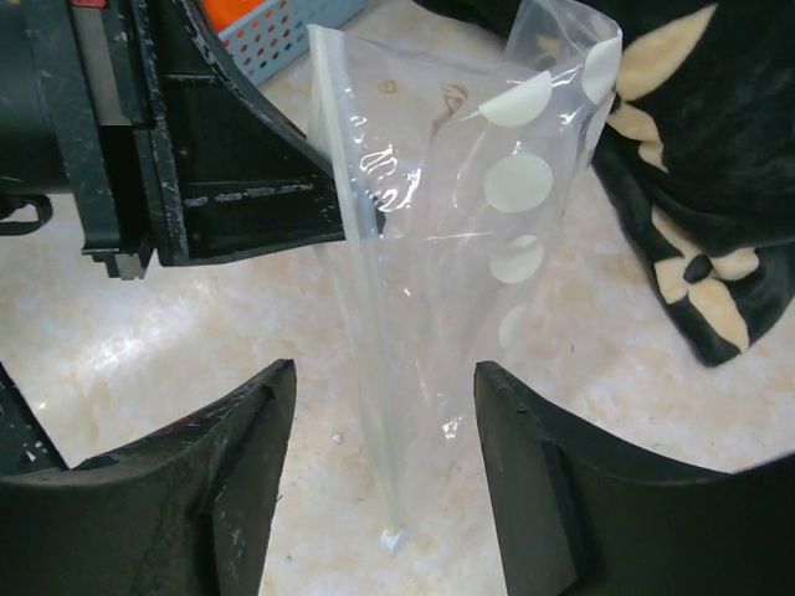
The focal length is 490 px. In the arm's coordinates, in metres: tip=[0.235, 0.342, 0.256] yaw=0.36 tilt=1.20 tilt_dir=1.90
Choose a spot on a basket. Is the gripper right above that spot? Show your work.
Basket: at (268, 37)
Spot straight below the gripper: (363, 427)
Gap right in the image ≈ -0.091 m
Gap up in the image ≈ 0.314 m
Image right, in the arm's axes = (cos(yaw), sin(yaw)) = (cos(0.36), sin(0.36)) = (0.936, 0.352)
Image up, in the arm's axes = (-sin(yaw), cos(yaw)) = (-0.352, 0.936)
Move = gap right × image right + gap up × image up = -0.091 × (0.936, 0.352) + 0.314 × (-0.352, 0.936) = (-0.196, 0.262) m
New position = tip + move = (0.235, 0.342) + (-0.196, 0.262) = (0.039, 0.604) m
Distance to move = √((-0.196)² + 0.262²) = 0.327 m
Lined up (within 0.02 m)? 0.327 ≥ 0.02, so no
